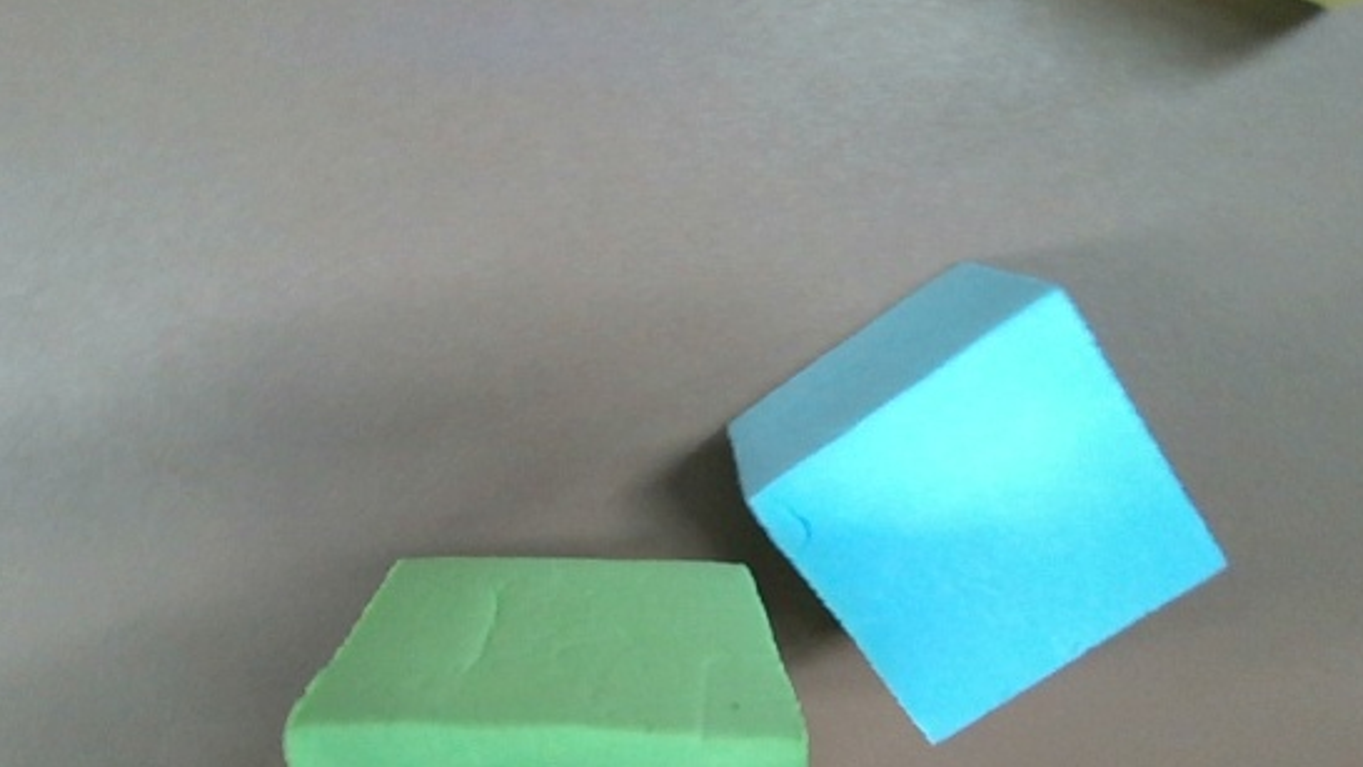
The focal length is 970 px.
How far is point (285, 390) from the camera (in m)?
0.218
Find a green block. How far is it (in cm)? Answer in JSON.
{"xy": [550, 750], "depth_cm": 10.6}
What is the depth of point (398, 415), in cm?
21.9
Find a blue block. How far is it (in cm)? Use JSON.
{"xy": [974, 500], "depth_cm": 16.1}
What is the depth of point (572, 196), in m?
0.204
